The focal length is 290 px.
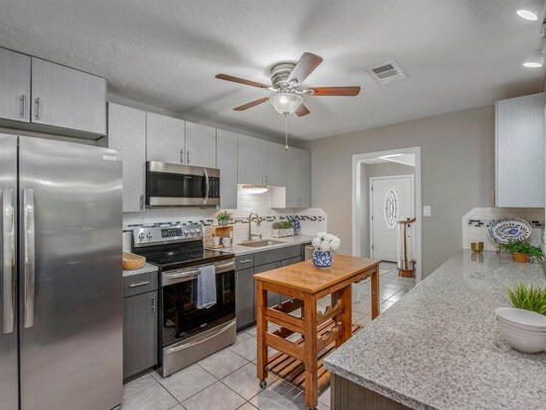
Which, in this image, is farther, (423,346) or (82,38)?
(82,38)

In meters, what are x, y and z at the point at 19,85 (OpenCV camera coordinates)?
(-1.65, -0.78, 1.93)

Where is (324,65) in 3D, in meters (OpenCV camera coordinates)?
(0.38, -1.01, 2.12)

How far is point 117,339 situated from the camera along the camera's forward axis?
1998 millimetres

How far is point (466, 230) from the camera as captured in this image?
3.16 metres

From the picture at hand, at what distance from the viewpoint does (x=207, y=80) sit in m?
2.44

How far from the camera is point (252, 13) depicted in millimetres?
1584

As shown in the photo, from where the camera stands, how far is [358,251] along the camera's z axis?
4226 millimetres

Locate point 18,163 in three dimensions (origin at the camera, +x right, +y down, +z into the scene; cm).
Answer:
(-138, -23, 161)

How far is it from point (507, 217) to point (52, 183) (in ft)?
12.6

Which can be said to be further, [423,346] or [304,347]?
[304,347]

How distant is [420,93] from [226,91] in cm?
179

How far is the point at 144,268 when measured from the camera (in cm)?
235

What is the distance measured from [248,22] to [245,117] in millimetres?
1804

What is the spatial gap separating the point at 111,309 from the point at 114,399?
0.61 metres

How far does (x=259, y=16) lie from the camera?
1.60m

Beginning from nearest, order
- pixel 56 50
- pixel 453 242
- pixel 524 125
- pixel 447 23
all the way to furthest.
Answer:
pixel 447 23 → pixel 56 50 → pixel 524 125 → pixel 453 242

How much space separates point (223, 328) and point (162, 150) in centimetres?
178

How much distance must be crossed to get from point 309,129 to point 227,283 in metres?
2.34

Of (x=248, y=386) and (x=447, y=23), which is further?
(x=248, y=386)

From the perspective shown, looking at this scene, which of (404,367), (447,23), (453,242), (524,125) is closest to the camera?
(404,367)

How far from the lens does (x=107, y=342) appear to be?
1940 mm

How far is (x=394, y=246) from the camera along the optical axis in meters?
6.30
